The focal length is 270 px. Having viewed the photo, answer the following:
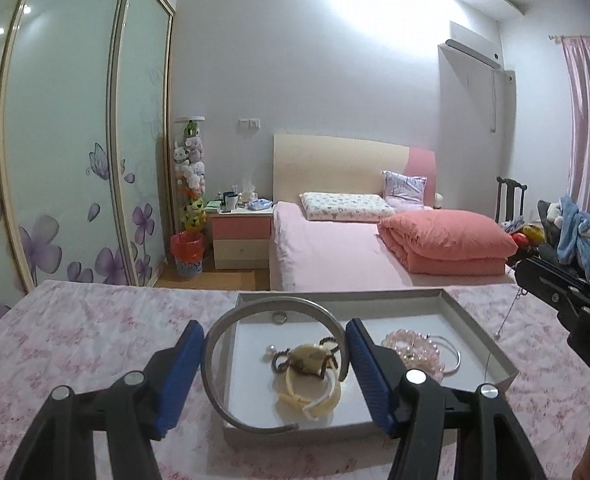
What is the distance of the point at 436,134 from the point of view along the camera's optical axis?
2.173 m

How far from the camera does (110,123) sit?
1.104 metres

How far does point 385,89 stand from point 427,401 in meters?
2.501

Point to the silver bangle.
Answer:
[211,343]

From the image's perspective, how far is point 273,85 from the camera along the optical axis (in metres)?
1.927

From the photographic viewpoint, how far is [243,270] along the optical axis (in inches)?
80.20

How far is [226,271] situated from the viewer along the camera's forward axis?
202.3 cm

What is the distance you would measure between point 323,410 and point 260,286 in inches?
66.05

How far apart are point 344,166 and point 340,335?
2.154 metres

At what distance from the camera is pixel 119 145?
3.937ft

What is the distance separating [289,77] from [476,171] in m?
2.064

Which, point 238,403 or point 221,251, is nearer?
point 238,403

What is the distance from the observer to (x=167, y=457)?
15.3cm

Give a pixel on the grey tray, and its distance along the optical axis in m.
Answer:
(492, 358), 0.255 m

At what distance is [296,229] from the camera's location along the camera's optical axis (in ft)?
5.378

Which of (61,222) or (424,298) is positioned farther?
(61,222)

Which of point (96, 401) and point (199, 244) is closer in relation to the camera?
point (96, 401)

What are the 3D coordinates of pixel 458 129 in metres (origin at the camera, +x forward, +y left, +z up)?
(2.170, -1.640, 1.116)

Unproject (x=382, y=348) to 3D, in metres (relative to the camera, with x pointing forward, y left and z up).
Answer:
(0.091, -0.033, -0.040)
